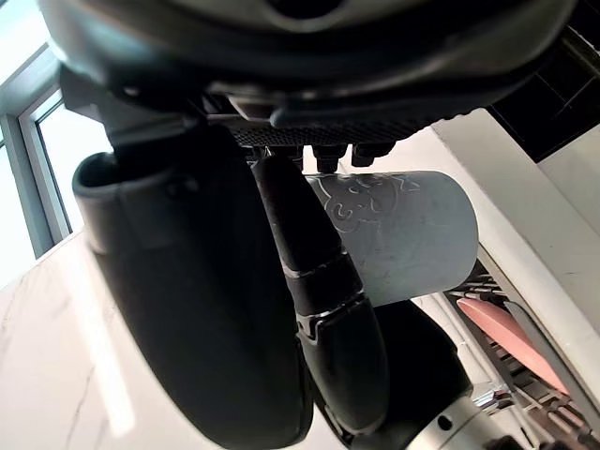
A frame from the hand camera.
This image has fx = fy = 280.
The cup at column 403, row 235 is how far from the camera?
a. 0.317 metres
b. 0.208 metres
c. 0.137 metres
c
How far does pixel column 449, row 207 lie from the point of view of this shot?
a. 0.305 metres
b. 0.145 metres
c. 1.345 metres
d. 0.641 metres
b
What's the camera's distance to pixel column 146, row 272?
a. 0.014 metres
b. 0.026 metres
c. 0.050 metres
d. 0.007 metres
c
Which is closest to the camera between pixel column 137, row 142 and pixel column 381, row 203?
a. pixel column 381, row 203
b. pixel column 137, row 142
b
Along the viewing direction, how far away is pixel column 280, row 297?
a. 0.143 metres
b. 0.066 metres
b
How far does pixel column 409, row 129 lie from the point of view of this shot?
a. 0.112 metres
b. 0.072 metres
b
